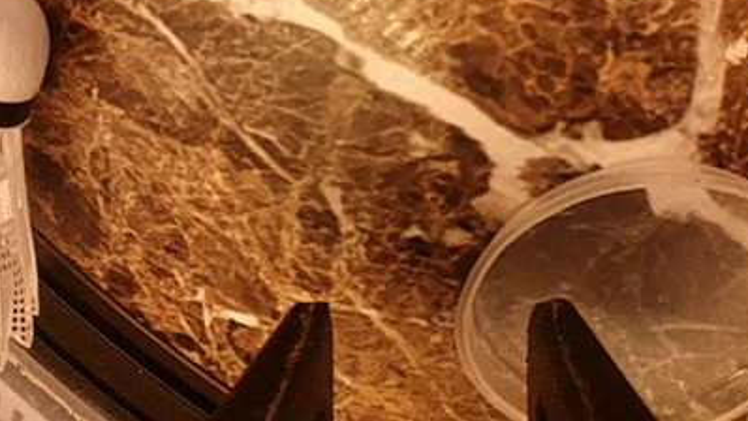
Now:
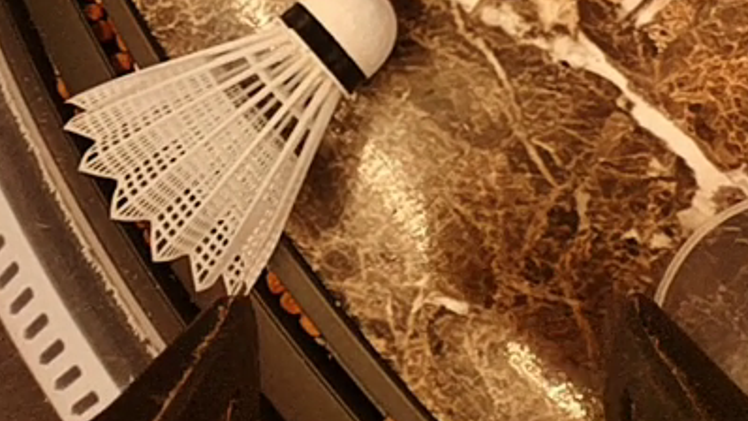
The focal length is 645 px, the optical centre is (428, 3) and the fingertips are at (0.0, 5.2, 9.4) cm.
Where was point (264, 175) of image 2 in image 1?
out of view
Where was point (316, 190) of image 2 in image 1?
[67, 209]
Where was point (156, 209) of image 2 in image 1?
out of view
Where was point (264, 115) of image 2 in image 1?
out of view
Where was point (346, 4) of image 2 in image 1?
out of view
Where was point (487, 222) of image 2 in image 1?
[234, 230]
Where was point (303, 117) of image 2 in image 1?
out of view
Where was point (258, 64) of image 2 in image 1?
out of view
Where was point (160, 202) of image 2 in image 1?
out of view
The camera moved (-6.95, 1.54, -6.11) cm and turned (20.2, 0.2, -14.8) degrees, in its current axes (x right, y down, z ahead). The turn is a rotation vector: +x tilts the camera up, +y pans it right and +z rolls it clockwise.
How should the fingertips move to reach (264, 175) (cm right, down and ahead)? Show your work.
Same point in image 1: out of view, so can't triangulate
Estimated depth ≈ 13.9 cm
Right of the camera ≈ -3.7 cm
Down from the camera ≈ 3.9 cm
From the fingertips = (right, down, depth) - fingertips = (-3.7, 3.9, 13.9) - (0.0, 5.2, 9.4) = (-3.7, -1.3, 4.5) cm
If I closed now, would that point be between the fingertips? no
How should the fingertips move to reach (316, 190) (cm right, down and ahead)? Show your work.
Same point in image 1: (67, 209)
Lens distortion: too large to triangulate
Estimated depth ≈ 17.0 cm
Right of the camera ≈ -3.1 cm
Down from the camera ≈ 5.1 cm
From the fingertips = (right, down, depth) - fingertips = (-3.1, 5.1, 17.0) - (0.0, 5.2, 9.4) = (-3.1, -0.1, 7.6) cm
If I closed now, would that point be between the fingertips? no
